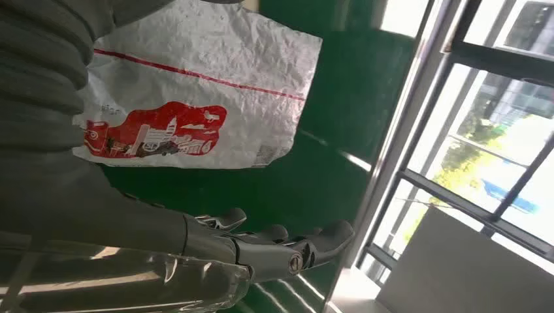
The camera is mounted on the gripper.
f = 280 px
Operator: Pixel (506, 60) — depth?
[A] 3.6 ft
[B] 6.7 ft
[C] 1.9 ft
Robot: B
Operator: i need the depth for pixel (472, 97)
[A] 15.9 ft
[B] 7.5 ft
Robot: B
Operator: From the viewpoint of this shot, is pixel (552, 122) under 4.5 ft away?
[A] No
[B] Yes
Robot: A
Operator: Can you estimate how far pixel (552, 122) is from pixel (506, 60)?
[A] 0.4 ft
[B] 1.8 ft
[C] 0.8 ft
Robot: B
Operator: Between pixel (502, 65) and pixel (472, 97), how far is it?
[A] 0.5 ft
[B] 0.3 ft
[C] 1.0 ft
[D] 1.8 ft
Robot: C
Operator: Could you tell me how far apart pixel (531, 66) and pixel (517, 223) really are?
[A] 16.5 ft
[B] 4.0 ft
[C] 8.1 ft
[D] 2.0 ft
Robot: B
